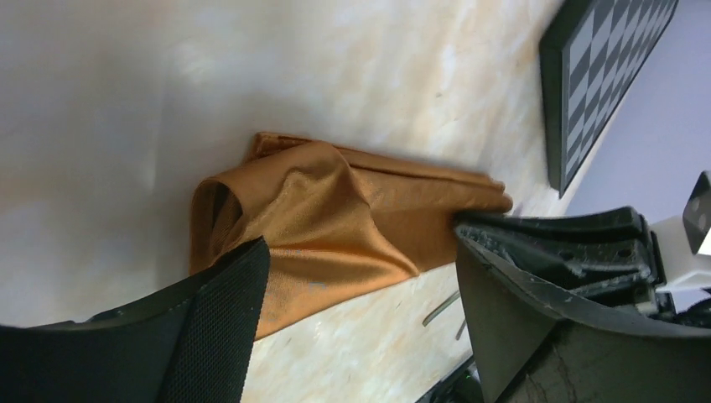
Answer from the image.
(1) Say how much deeper the point at (594, 103) sits than the point at (147, 380). Roughly is fine. Reply in plain English.
Solution: Depth difference is 13 inches.
(2) Find the distance between the point at (38, 33) and the camera. Roughly is fine. Reply in plain English.
Solution: The depth is 3 inches.
(3) camera to the point at (378, 196) distance pls
Roughly is fine. Reply in plain English.
Solution: 8 inches or so.
(4) Could you estimate how far the point at (303, 58) is from the camera? Roughly is fine. Reply in plain English.
Solution: It's about 5 inches away.
(5) Tell me the distance between the camera and the point at (345, 368). Roughly is fine. Reply in plain English.
Solution: Somewhere near 11 inches.
(6) Next, the distance between the point at (147, 380) and the point at (38, 33). Roughly is fine. Reply in plain English.
Solution: I'd say 3 inches.
(7) The point at (494, 334) is how far from the camera? Roughly is fine. Reply in plain English.
Solution: About 4 inches from the camera.
